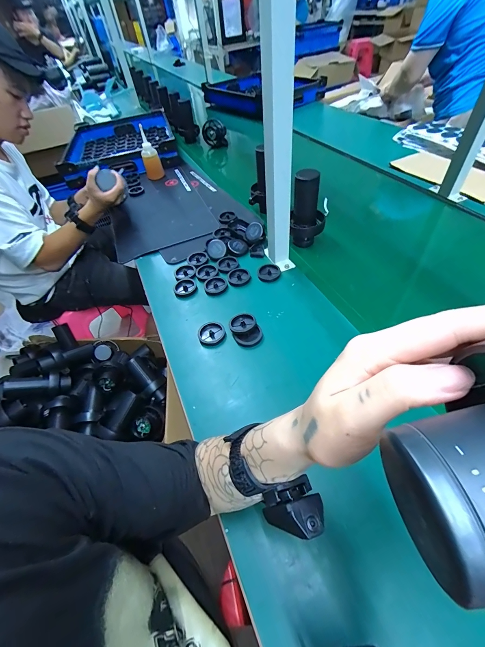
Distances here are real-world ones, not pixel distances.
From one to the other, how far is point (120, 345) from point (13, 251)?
431mm

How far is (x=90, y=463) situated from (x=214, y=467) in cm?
11.4

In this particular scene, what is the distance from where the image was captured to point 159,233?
2.916 feet

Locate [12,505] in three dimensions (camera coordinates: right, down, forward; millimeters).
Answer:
(-143, 113, 175)

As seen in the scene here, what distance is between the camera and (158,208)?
92.9cm

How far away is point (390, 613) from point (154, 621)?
0.763 feet

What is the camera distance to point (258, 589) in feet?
1.051

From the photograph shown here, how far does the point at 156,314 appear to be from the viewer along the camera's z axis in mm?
615

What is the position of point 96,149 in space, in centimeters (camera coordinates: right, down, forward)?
(-75.4, -89.6, 144.8)

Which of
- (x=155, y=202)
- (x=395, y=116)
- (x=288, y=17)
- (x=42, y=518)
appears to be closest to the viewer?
(x=42, y=518)

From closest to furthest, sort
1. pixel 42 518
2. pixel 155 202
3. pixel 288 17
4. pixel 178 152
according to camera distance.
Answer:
pixel 42 518, pixel 288 17, pixel 155 202, pixel 178 152

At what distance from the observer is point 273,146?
1.629 ft

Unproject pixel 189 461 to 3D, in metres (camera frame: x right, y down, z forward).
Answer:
(-0.060, 0.154, 0.314)

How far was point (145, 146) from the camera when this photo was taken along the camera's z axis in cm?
100.1

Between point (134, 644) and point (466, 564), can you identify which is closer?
point (466, 564)

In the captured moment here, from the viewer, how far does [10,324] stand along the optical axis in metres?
1.554

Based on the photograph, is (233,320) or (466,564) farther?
(233,320)

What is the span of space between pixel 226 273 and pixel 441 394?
58.4cm

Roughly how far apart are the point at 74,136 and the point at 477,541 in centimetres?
188.8

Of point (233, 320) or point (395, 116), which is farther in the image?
point (395, 116)

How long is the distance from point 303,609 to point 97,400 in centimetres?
76.1

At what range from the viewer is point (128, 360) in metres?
0.889

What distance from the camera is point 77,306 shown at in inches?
41.29
